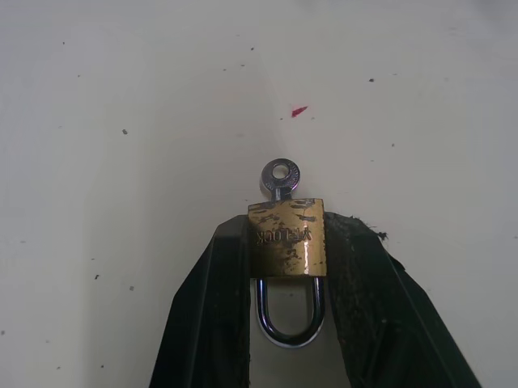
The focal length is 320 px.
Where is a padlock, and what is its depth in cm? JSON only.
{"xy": [286, 234], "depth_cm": 9.0}
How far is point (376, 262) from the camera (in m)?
0.07
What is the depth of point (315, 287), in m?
0.09
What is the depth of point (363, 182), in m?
0.12
